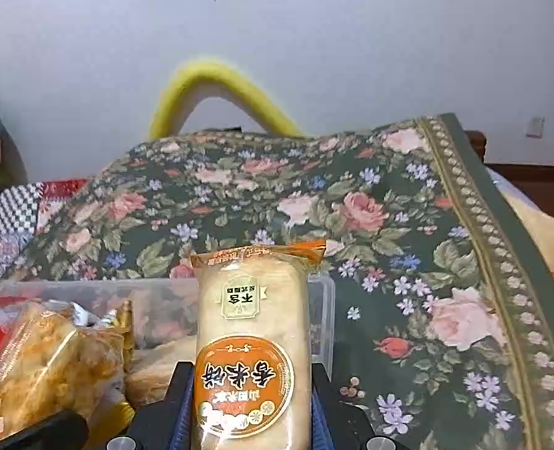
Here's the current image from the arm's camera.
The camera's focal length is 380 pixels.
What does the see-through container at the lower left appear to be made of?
clear plastic
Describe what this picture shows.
A gripper holds a wrapped rice cracker snack upside down in front of a clear container of other packaged snacks, with a dark floral cloth and a curved yellow tube behind.
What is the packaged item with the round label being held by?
the black gripper's jaws
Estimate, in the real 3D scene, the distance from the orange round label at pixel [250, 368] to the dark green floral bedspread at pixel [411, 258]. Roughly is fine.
about 238 millimeters
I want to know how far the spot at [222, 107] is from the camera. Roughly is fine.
about 1302 millimeters
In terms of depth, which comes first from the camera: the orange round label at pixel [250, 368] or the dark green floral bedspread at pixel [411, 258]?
the orange round label
